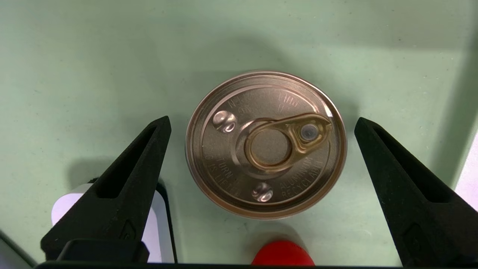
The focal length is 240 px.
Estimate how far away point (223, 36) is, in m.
0.121
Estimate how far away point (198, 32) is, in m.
0.121
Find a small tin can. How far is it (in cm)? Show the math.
Location: (266, 141)
Edge pixels: (185, 145), (346, 145)
Apparent size = 346 - 185 = 161 px
Physical size ≈ 6.8 cm
Depth = focal length · physical size / apparent size = 240 · 6.8 / 161 = 10.1 cm
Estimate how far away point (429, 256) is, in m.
0.066
